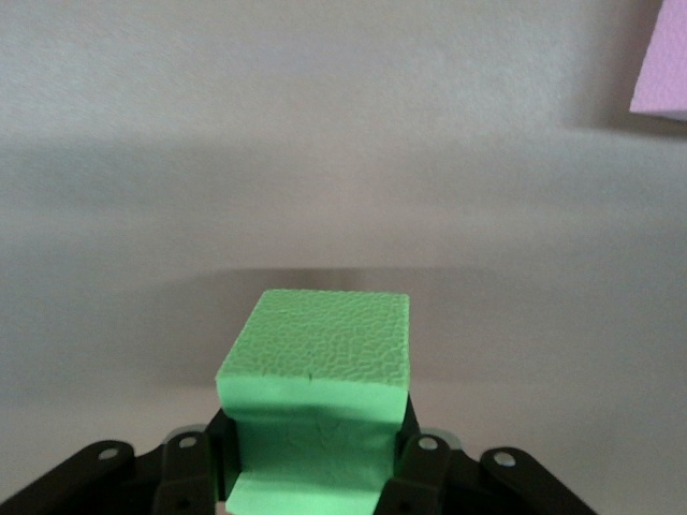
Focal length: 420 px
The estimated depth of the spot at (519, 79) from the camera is nineteen centimetres.
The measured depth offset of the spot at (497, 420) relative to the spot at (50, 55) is seven centimetres.
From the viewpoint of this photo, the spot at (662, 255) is twenty-two centimetres away.
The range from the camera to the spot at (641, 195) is twenty-one centimetres.
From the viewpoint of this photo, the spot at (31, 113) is twenty centimetres away.
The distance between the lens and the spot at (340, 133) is twenty centimetres.
